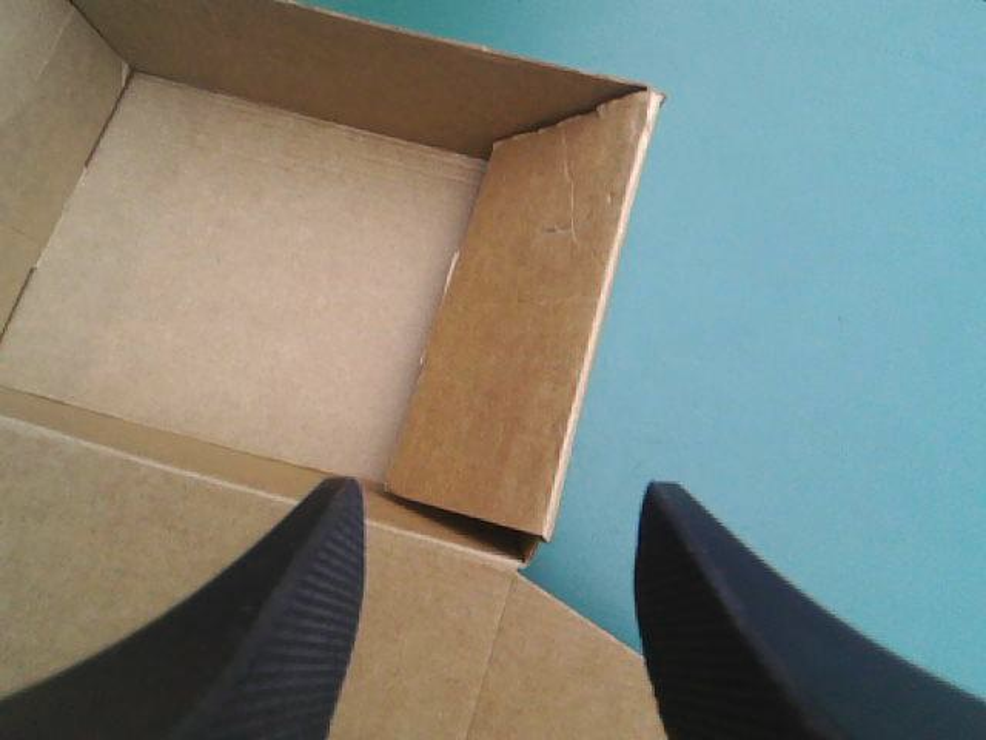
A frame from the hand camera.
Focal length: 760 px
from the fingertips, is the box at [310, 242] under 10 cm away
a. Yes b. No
b.
